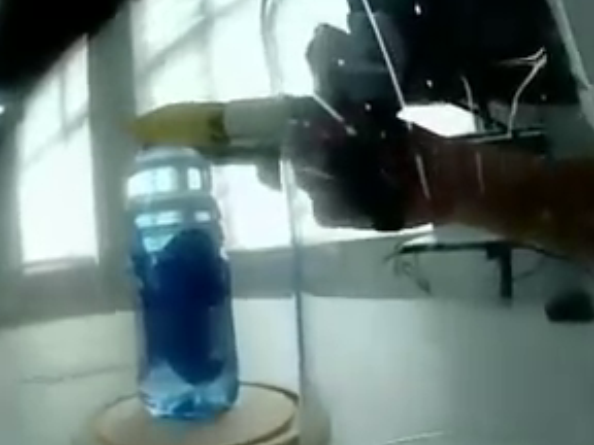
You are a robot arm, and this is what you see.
Which has more distance from the camera: the surface at (322,413) or the surface at (293,439)? Use a full sentence. -> Between the surface at (322,413) and the surface at (293,439), the one that lies farther from the camera is the surface at (322,413).
which is nearer, the surface at (518,396) or the surface at (229,443)
Use a full sentence. -> Checking the surface at (518,396) against the surface at (229,443), the one with less depth is the surface at (229,443).
Tell me if the surface at (159,373) is beyond 50 cm from the camera. Return a boolean. -> false
Find out if the surface at (232,359) is farther than 20 cm from the camera
Return a boolean. -> true
Looking at this photo, what's the depth of the surface at (225,343) in centimetres? Use a full sentence. -> Measured from the camera, the surface at (225,343) is 27.2 cm away.
Find the distance between the surface at (225,343) and the surface at (293,439). I need it in centimetres. Reply in plain English. -> Straight-line distance, the surface at (225,343) to the surface at (293,439): 7.9 cm.
